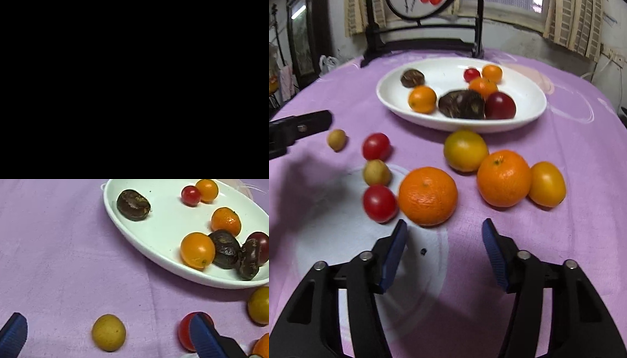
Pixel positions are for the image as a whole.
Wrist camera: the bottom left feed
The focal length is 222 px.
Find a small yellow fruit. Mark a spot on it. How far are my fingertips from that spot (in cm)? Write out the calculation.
Where the fingertips would meet: at (106, 311), depth: about 13.1 cm
Small yellow fruit: at (109, 333), depth: about 14.6 cm
Ahead = object depth - fingertip depth = 14.6 - 13.1 = 1.5 cm
Right of the fingertips: about 0.2 cm
Down from the fingertips: about 2.0 cm
Total distance = sqrt(ahead^2 + right^2 + down^2) = sqrt(1.5^2 + 0.2^2 + 2.0^2) = 2.5 cm
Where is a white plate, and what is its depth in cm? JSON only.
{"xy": [132, 237], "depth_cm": 19.6}
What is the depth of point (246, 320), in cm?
18.1
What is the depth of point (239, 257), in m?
0.197
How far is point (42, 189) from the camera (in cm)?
30.0
